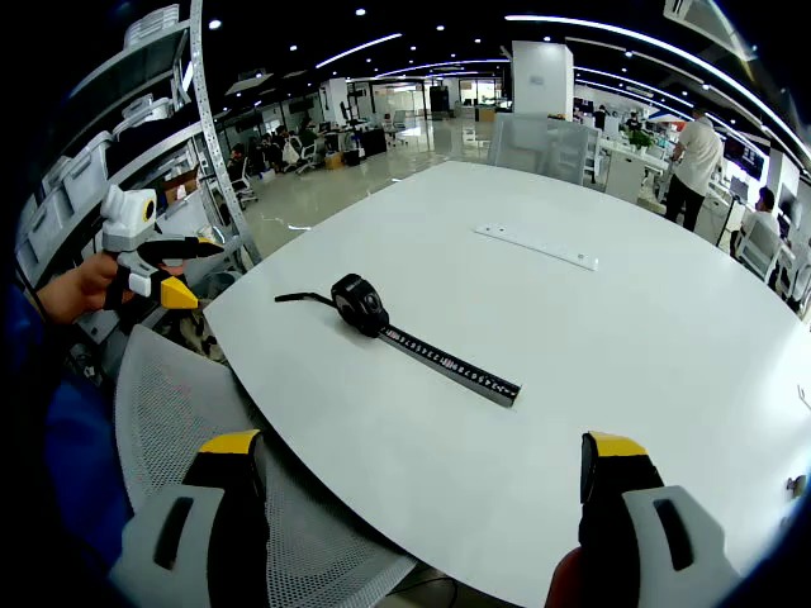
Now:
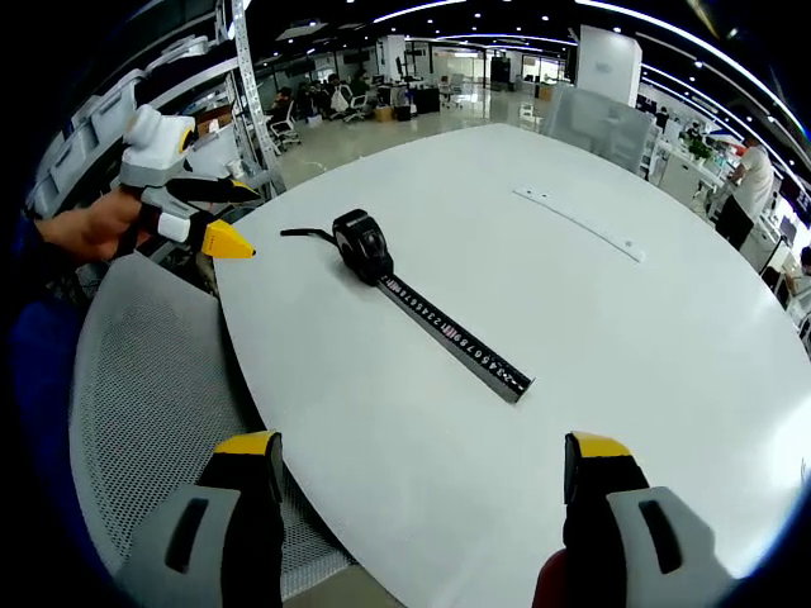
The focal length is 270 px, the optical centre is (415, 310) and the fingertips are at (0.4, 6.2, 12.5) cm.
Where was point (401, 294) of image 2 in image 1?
[400, 340]
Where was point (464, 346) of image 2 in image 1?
[462, 372]
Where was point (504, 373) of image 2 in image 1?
[498, 385]
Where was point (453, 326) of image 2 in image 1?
[449, 358]
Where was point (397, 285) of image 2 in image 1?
[396, 334]
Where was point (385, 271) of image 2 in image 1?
[383, 323]
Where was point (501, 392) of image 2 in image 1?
[498, 401]
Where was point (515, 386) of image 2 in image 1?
[508, 394]
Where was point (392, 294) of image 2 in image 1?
[392, 341]
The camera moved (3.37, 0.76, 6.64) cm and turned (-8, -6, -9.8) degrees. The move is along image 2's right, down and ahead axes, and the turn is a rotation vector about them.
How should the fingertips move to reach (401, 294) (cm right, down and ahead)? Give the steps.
Match in image 1: (400, 340)
Lens distortion: small
Without the rotation = (400, 340) rotated by (8, 6, 9.8) degrees = (427, 302)
Shift in x = 427 - 401 = 26 px
Pixels from centre = 427 - 415 = 12 px
Depth = (focal length * move right - pixels from centre * move ahead) / shift = (270 * 3.37 - 12 * 6.64) / 26 = (909.9 - 79.68) / 26 = 830.22 / 26 = 31.9 cm
Right of the camera = (x - centre x) * depth / focal length = (401 - 415) * 31.9 / 270 = -1.7 cm
Down from the camera = (y - centre y) * depth / focal length = (294 - 310) * 31.9 / 270 = -1.9 cm
Offset = (right, down, depth) - fingertips = (-1.7, -1.9, 31.9) - (0.4, 6.2, 12.5) = (-2.1, -8.1, 19.4) cm
If I closed now, would that point be between the fingertips? no
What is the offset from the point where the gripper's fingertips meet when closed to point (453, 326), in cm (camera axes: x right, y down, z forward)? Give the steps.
Match in image 1: (449, 358)
Lens distortion: small
Without the rotation = (449, 358) rotated by (8, 6, 9.8) degrees = (472, 328)
Shift in x = 472 - 453 = 19 px
Pixels from centre = 472 - 415 = 57 px
Depth = (focal length * move right - pixels from centre * move ahead) / shift = (270 * 3.37 - 57 * 6.64) / 19 = (909.9 - 378.48) / 19 = 531.42 / 19 = 28.0 cm
Right of the camera = (x - centre x) * depth / focal length = (453 - 415) * 28.0 / 270 = 3.9 cm
Down from the camera = (y - centre y) * depth / focal length = (326 - 310) * 28.0 / 270 = 1.7 cm
Offset = (right, down, depth) - fingertips = (3.9, 1.7, 28.0) - (0.4, 6.2, 12.5) = (3.5, -4.5, 15.5) cm
If I closed now, would that point be between the fingertips? no
